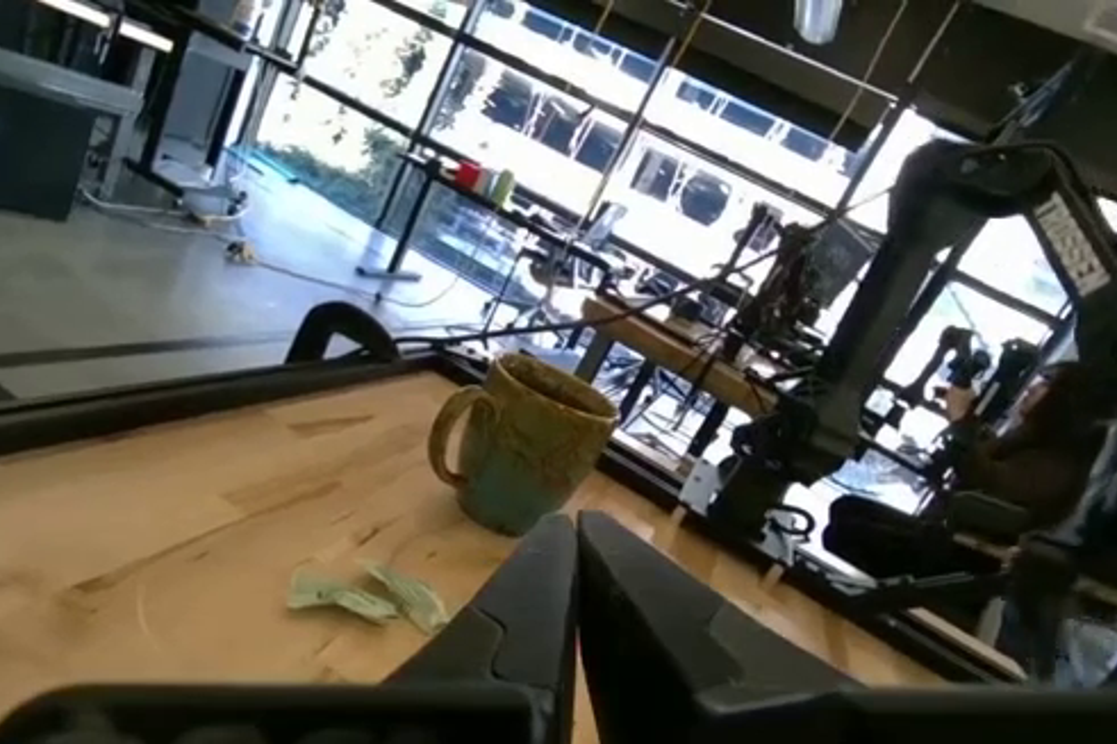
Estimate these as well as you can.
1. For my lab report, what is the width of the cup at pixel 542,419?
Around 12.9 centimetres, I'd say.
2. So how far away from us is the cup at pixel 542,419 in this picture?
Around 49.8 centimetres.
